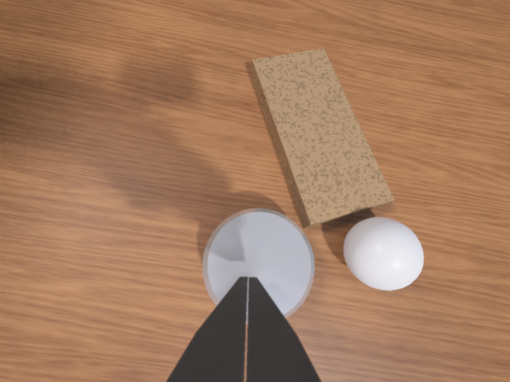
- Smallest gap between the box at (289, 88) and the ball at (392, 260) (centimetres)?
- 1 centimeter.
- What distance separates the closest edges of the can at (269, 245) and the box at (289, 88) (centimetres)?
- 1 centimeter.
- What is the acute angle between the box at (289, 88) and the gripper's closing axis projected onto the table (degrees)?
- 72°.
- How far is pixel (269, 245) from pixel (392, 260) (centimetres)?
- 9 centimeters.
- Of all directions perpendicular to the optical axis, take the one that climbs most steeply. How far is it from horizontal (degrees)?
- 18°.
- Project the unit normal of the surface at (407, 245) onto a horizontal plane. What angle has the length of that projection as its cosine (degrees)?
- 79°.
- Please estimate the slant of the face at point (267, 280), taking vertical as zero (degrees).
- 90°.
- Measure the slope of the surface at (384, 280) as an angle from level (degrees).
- 55°.
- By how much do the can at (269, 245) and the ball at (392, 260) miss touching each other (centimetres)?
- 3 centimeters.
